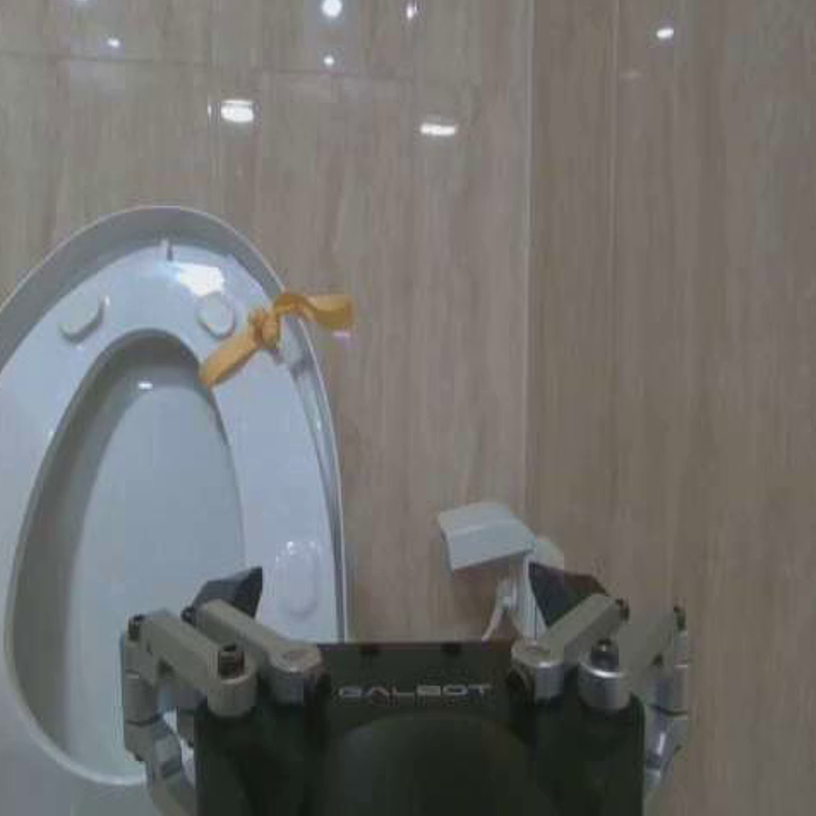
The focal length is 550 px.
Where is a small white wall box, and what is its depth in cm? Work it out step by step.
Pixel: (484, 532)
Edges: (445, 541), (522, 523)
Size in the image = √((522 − 445)² + (541 − 523)²) = 79 px
Actual size ≈ 10.5 cm
Depth = focal length × actual size ÷ size in the image = 550 × 10.5 ÷ 79 = 73.1 cm
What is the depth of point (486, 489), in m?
0.843
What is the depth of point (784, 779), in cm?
35.3
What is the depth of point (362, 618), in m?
0.825
